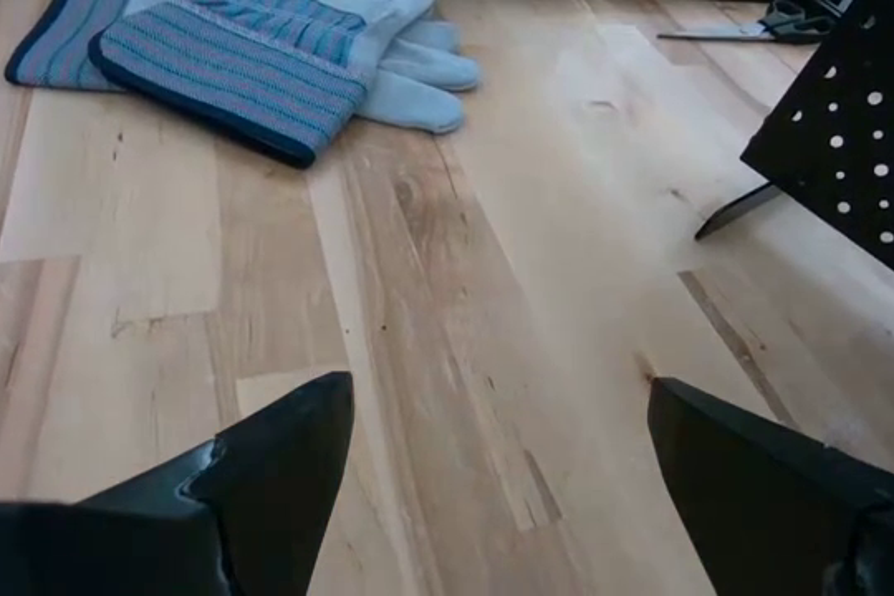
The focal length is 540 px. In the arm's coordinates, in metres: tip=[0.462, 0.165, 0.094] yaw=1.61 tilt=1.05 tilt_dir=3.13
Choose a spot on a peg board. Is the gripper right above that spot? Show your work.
Peg board: at (865, 146)
Going straight down, the gripper lands at: (455, 534)
Offset right in the image: about 0.208 m
Offset up in the image: about 0.182 m
Image right, in the arm's axes = (cos(yaw), sin(yaw)) = (cos(1.61), sin(1.61)) = (-0.039, 0.999)
Image up, in the arm's axes = (-sin(yaw), cos(yaw)) = (-0.999, -0.039)
Move = offset right * image right + offset up * image up = 0.208 * (-0.039, 0.999) + 0.182 * (-0.999, -0.039) = (-0.190, 0.201) m
Goal = tip + move = (0.462, 0.165) + (-0.190, 0.201) = (0.272, 0.366) m
Distance to move = sqrt((-0.190)^2 + 0.201^2) = 0.277 m
Lined up (within 0.02 m)? 0.277 >= 0.02, so no
